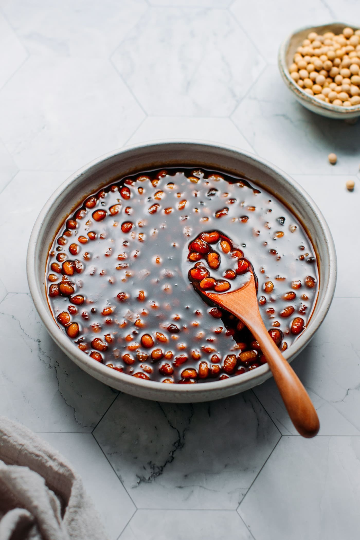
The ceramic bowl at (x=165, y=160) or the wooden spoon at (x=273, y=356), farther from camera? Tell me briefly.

The ceramic bowl.

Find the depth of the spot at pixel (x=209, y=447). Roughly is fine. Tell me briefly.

509mm or so.

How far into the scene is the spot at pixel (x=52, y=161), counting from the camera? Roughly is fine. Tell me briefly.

627mm from the camera.

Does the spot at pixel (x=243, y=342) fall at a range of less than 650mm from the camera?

Yes

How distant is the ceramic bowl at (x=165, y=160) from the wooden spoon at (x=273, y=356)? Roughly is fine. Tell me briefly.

They're about 180mm apart.

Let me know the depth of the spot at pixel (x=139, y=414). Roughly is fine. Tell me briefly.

About 519mm.

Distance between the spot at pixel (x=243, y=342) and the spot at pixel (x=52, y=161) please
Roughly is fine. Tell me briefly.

They're about 248mm apart.

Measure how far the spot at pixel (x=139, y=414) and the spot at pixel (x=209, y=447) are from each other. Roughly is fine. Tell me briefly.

It comes to 55mm.

